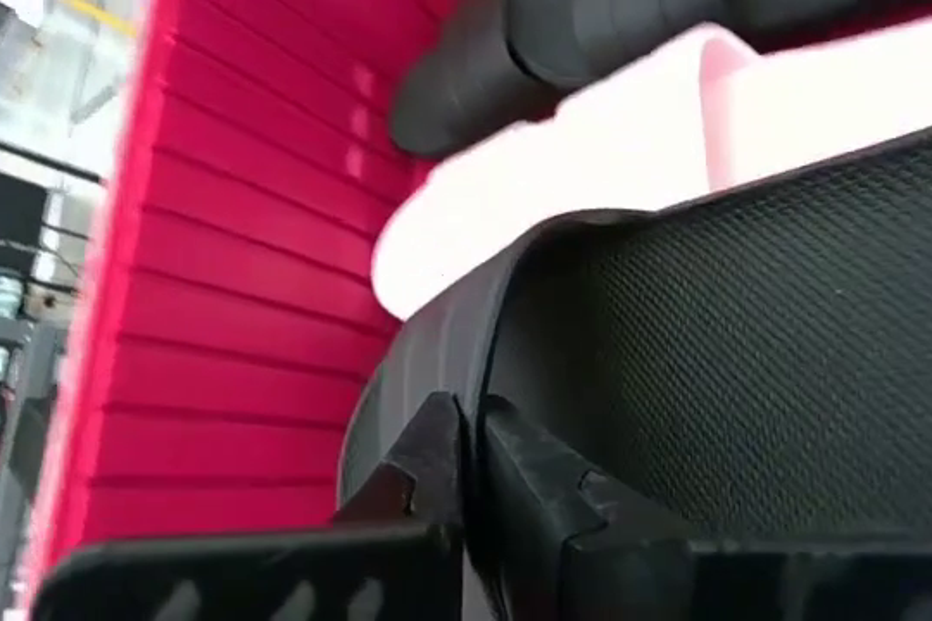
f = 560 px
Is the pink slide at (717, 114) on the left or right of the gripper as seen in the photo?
Confirmed: right.
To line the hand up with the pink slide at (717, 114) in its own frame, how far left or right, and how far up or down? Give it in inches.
Move 4 inches right and 2 inches up.
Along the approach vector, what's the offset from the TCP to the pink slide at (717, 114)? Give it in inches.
5 inches or so.
